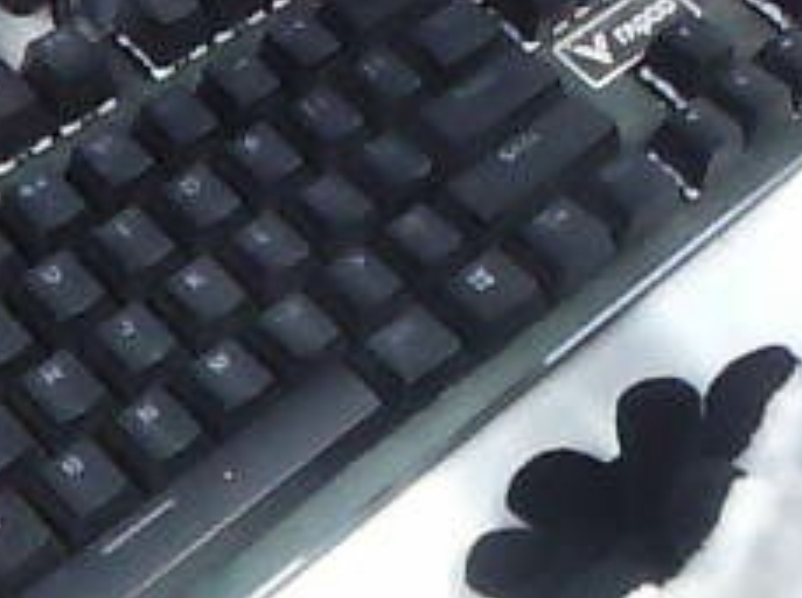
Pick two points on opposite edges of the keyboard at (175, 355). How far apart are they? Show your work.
Real span ~ 13.0 cm
Endpoints: (12, 67), (296, 569)
Span in pixels = sqrt((296 - 12)**2 + (569 - 67)**2) = 577 px
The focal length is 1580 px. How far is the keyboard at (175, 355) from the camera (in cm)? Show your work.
Depth = focal length * real span / span in pixels = 1580 * 13.0 / 577 = 35.6 cm
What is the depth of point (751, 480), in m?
0.294
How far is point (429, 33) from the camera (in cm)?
38.5
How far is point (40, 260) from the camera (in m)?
0.343
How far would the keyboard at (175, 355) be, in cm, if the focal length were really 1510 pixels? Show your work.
Depth = focal length * real span / span in pixels = 1510 * 13.0 / 577 = 34.0 cm
